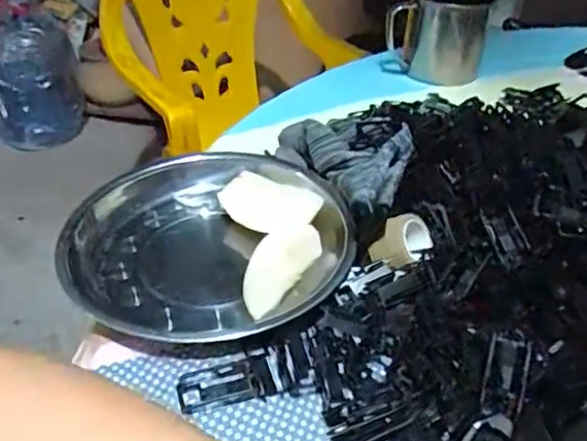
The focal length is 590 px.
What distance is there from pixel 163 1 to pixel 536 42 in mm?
903

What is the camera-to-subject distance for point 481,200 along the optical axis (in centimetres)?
38.5

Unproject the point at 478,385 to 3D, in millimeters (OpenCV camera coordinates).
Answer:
(90, 81, 288)

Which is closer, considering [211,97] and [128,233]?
[128,233]

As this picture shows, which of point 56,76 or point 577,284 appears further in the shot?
point 56,76

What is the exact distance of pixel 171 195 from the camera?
0.447m

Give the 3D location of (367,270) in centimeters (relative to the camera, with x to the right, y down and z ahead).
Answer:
(4.5, 3.1, 36.1)

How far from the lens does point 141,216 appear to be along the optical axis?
431mm

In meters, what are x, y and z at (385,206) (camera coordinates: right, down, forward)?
(0.055, -0.008, 0.352)

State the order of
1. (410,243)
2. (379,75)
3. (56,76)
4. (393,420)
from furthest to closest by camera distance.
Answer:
1. (56,76)
2. (379,75)
3. (410,243)
4. (393,420)

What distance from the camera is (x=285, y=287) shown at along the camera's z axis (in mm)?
372

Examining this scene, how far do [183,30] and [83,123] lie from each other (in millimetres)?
1052

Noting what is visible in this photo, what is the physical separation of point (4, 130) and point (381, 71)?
6.202 ft

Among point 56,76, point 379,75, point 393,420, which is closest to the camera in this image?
point 393,420

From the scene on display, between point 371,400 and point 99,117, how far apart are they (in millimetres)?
2295

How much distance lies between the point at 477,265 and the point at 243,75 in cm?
134.1

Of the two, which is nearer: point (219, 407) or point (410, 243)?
point (219, 407)

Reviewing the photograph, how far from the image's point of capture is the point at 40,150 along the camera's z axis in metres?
2.307

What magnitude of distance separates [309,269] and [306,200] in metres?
0.048

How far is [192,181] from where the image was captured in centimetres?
45.0

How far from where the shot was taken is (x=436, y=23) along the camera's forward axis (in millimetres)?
649

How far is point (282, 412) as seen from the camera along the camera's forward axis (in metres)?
0.306

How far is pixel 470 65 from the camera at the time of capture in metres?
0.690
